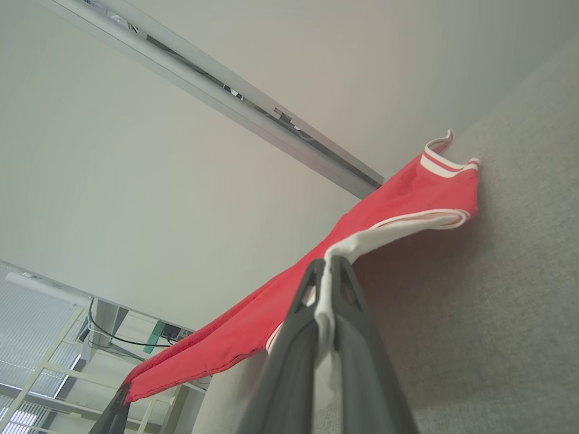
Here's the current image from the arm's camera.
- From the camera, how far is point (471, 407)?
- 5.2 in
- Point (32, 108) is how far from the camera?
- 24.4 in
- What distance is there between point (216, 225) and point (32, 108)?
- 16.7 in
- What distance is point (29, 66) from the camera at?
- 22.0 in
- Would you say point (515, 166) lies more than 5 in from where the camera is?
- yes
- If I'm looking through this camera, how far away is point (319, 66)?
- 19.0 in
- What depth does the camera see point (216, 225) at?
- 30.3 in
